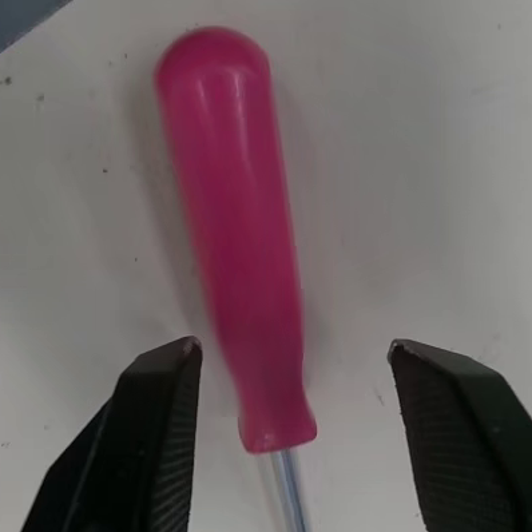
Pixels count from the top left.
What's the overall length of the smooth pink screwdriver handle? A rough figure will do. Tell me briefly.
Estimated 9 cm.

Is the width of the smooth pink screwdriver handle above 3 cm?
no

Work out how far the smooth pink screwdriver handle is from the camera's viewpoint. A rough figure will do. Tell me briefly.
It's about 8 cm away.

